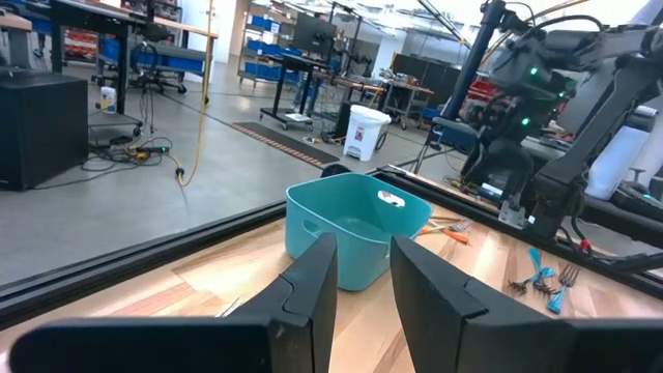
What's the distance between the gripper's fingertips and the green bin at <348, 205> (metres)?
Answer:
0.443 metres.
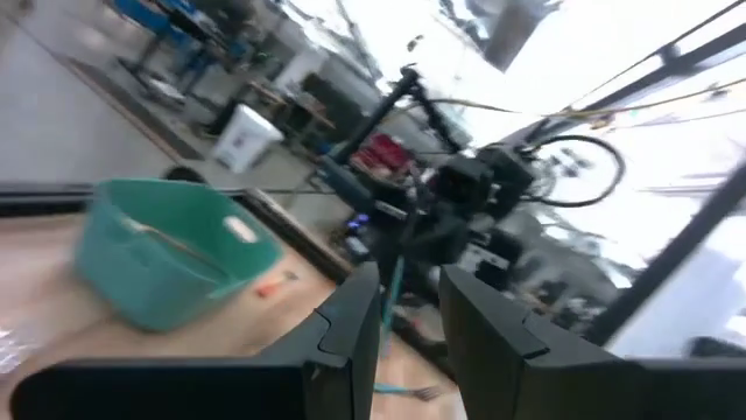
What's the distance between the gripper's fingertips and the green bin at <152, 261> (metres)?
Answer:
0.277 metres.
